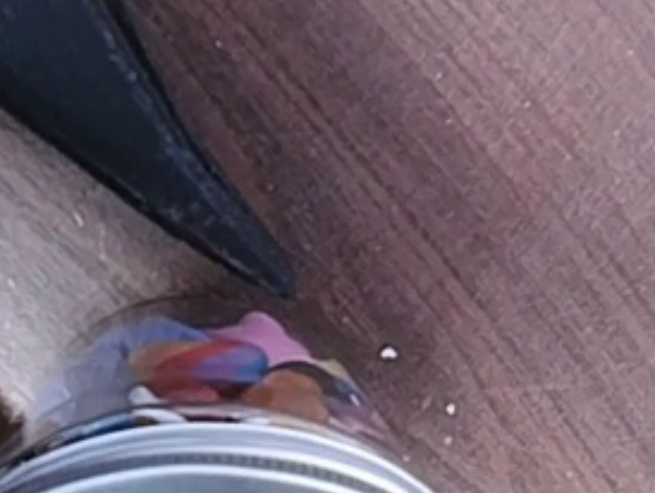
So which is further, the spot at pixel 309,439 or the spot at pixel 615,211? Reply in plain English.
Between the spot at pixel 309,439 and the spot at pixel 615,211, the object deeper in the scene is the spot at pixel 615,211.
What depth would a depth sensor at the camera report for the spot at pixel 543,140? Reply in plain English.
Seen from the camera, the spot at pixel 543,140 lies at a depth of 19.2 centimeters.
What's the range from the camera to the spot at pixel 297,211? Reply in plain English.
In camera coordinates, the spot at pixel 297,211 has a depth of 18.3 centimeters.
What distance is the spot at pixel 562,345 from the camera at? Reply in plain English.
The spot at pixel 562,345 sits 19.8 centimeters from the camera.
